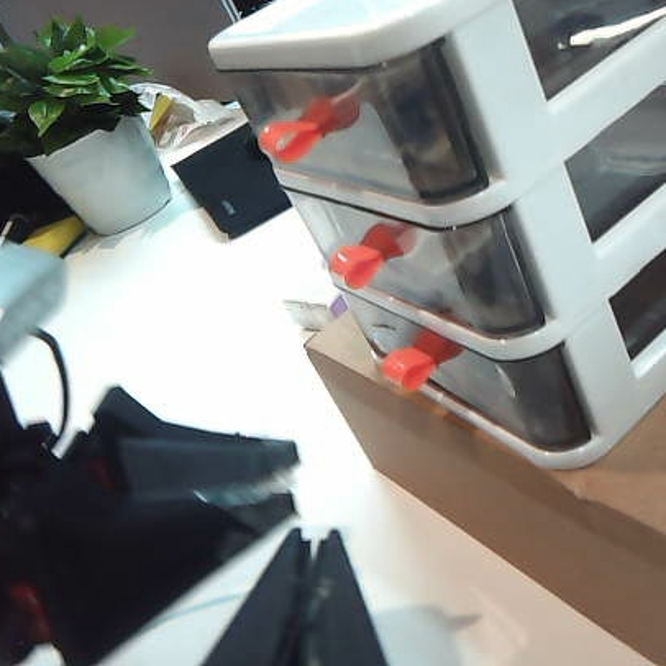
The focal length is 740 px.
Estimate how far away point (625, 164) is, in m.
0.241
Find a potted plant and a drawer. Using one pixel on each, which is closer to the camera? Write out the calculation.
Potted plant: pixel (54, 104), depth ≈ 88.2 cm
Drawer: pixel (463, 273), depth ≈ 22.5 cm
Comparison: 22.5 < 88.2
Answer: drawer
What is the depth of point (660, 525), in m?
0.217
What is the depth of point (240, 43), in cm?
25.8
